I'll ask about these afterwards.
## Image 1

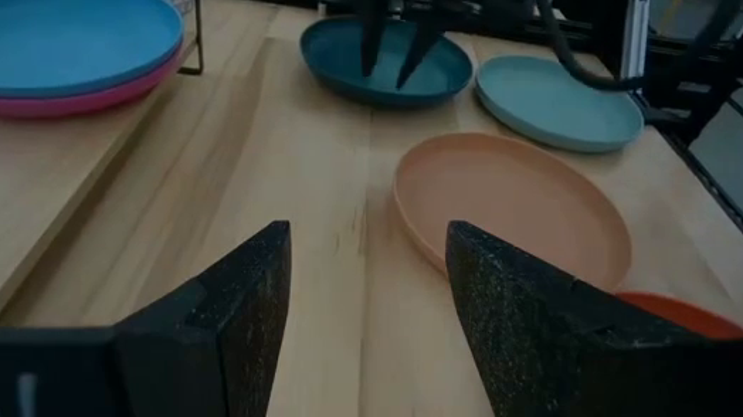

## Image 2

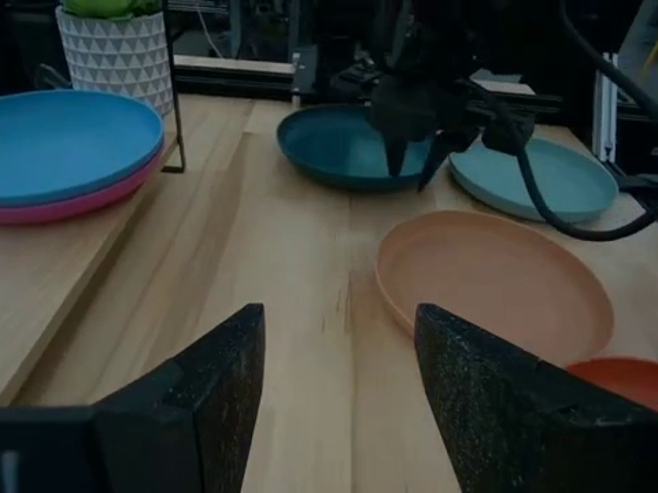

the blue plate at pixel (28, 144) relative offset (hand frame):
Left by 266 millimeters, then up by 10 millimeters, then forward by 313 millimeters.
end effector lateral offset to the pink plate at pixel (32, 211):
Left by 203 millimeters.
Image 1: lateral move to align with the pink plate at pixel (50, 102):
Left by 200 millimeters.
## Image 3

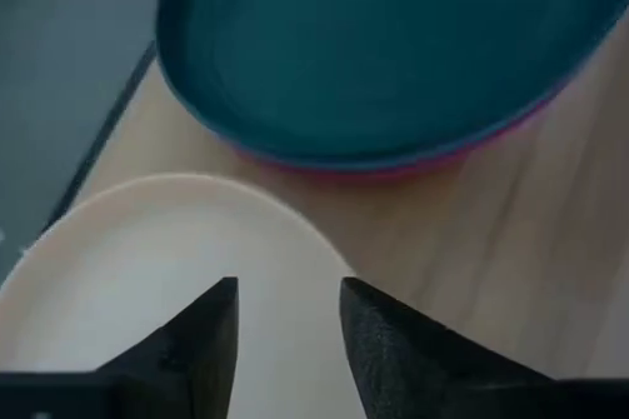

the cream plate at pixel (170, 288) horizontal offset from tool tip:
Left by 51 millimeters.
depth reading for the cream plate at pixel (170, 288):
188 millimeters.
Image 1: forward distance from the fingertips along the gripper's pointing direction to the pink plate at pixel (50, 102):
202 millimeters.
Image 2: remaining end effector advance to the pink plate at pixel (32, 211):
202 millimeters.
